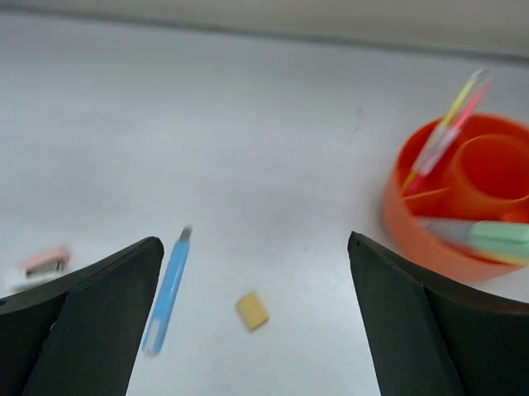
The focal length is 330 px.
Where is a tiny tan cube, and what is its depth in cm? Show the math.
Pixel: (252, 311)
Edge pixels: (243, 297), (261, 325)
Size in pixels = sqrt((261 - 243)^2 + (325 - 297)^2) = 33 px
True size: about 3.4 cm
Depth = focal length * true size / size in pixels = 330 * 3.4 / 33 = 34.0 cm
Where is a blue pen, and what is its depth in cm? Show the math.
Pixel: (153, 341)
Edge pixels: (149, 355), (187, 227)
Size in pixels = sqrt((187 - 149)^2 + (355 - 227)^2) = 134 px
True size: about 14.4 cm
Depth = focal length * true size / size in pixels = 330 * 14.4 / 134 = 35.5 cm
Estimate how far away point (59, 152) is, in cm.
47.8
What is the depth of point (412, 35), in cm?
48.1
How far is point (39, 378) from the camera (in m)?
0.070
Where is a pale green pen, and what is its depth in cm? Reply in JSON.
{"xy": [488, 237], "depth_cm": 25.0}
